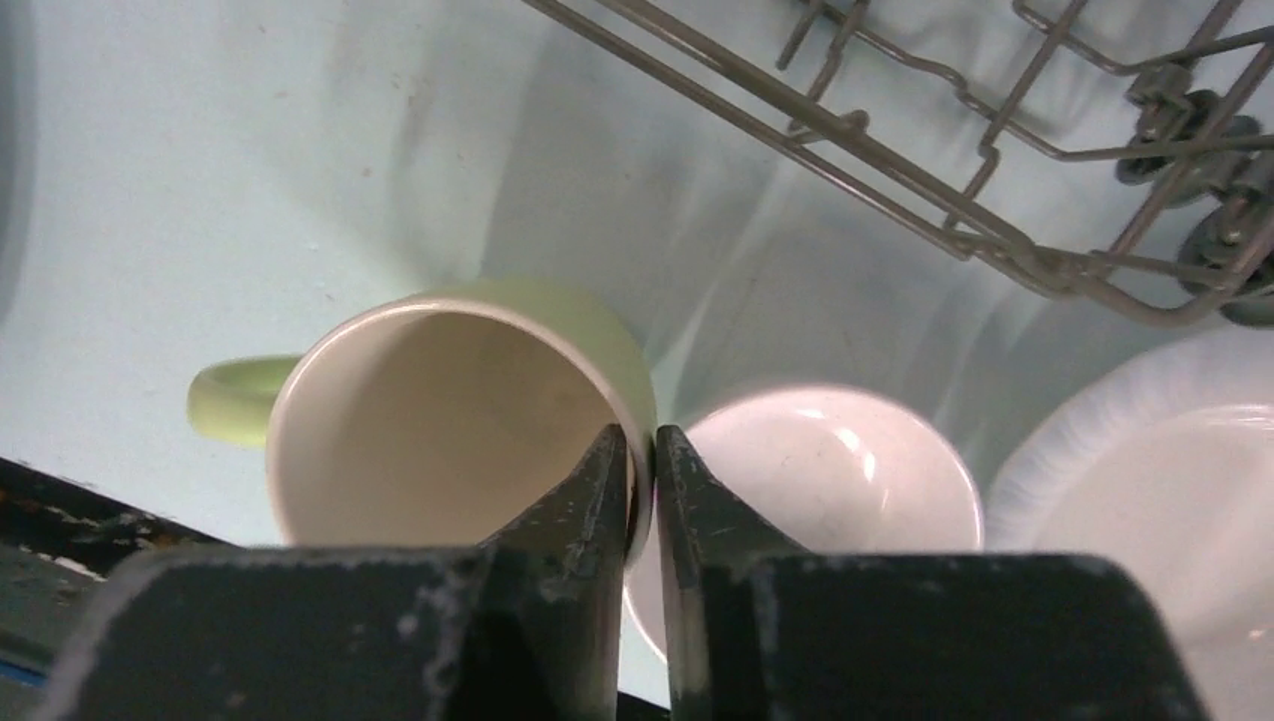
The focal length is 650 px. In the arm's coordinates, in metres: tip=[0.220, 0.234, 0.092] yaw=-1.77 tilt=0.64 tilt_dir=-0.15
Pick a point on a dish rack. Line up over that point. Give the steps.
Dish rack: pixel (1196, 150)
Spot straight below the gripper: (650, 353)
Error right in the image ≈ 0.141 m
Error up in the image ≈ 0.064 m
Image right, in the arm's axes = (cos(yaw), sin(yaw)) = (cos(-1.77), sin(-1.77)) = (-0.198, -0.980)
Image up, in the arm's axes = (-sin(yaw), cos(yaw)) = (0.980, -0.198)
Move = error right × image right + error up × image up = 0.141 × (-0.198, -0.980) + 0.064 × (0.980, -0.198) = (0.035, -0.151) m
Goal = tip + move = (0.220, 0.234) + (0.035, -0.151) = (0.255, 0.083) m
Distance to move = √(0.035² + (-0.151)²) = 0.155 m
Lined up before the move (within 0.02 m)? 0.155 ≥ 0.02, so no
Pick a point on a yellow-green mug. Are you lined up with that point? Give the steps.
Yellow-green mug: pixel (436, 413)
Spot straight below the gripper: (650, 353)
Error right in the image ≈ -0.059 m
Error up in the image ≈ -0.006 m
Image right, in the arm's axes = (cos(yaw), sin(yaw)) = (cos(-1.77), sin(-1.77)) = (-0.198, -0.980)
Image up, in the arm's axes = (-sin(yaw), cos(yaw)) = (0.980, -0.198)
Move = error right × image right + error up × image up = -0.059 × (-0.198, -0.980) + (-0.006) × (0.980, -0.198) = (0.006, 0.059) m
Goal = tip + move = (0.220, 0.234) + (0.006, 0.059) = (0.226, 0.293) m
Distance to move = √(0.006² + 0.059²) = 0.059 m
Lined up (within 0.02 m)? 0.059 ≥ 0.02, so no
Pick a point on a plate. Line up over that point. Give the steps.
Plate: pixel (1135, 484)
Spot straight below the gripper: (650, 353)
Error right in the image ≈ 0.176 m
Error up in the image ≈ -0.048 m
Image right, in the arm's axes = (cos(yaw), sin(yaw)) = (cos(-1.77), sin(-1.77)) = (-0.198, -0.980)
Image up, in the arm's axes = (-sin(yaw), cos(yaw)) = (0.980, -0.198)
Move = error right × image right + error up × image up = 0.176 × (-0.198, -0.980) + (-0.048) × (0.980, -0.198) = (-0.082, -0.163) m
Goal = tip + move = (0.220, 0.234) + (-0.082, -0.163) = (0.138, 0.071) m
Distance to move = √((-0.082)² + (-0.163)²) = 0.182 m
Lined up before the move (within 0.02 m)? 0.182 ≥ 0.02, so no
